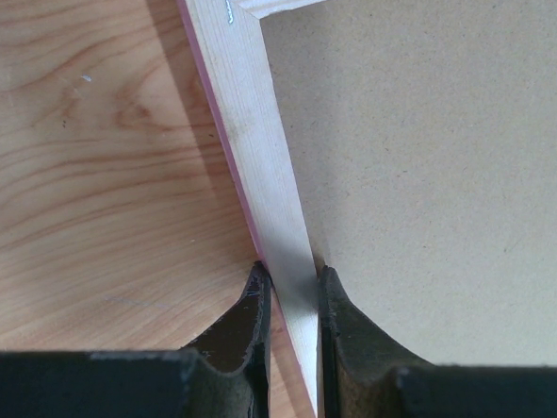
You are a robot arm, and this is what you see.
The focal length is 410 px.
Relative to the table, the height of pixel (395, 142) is 0.0 centimeters.
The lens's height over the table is 11.9 centimeters.
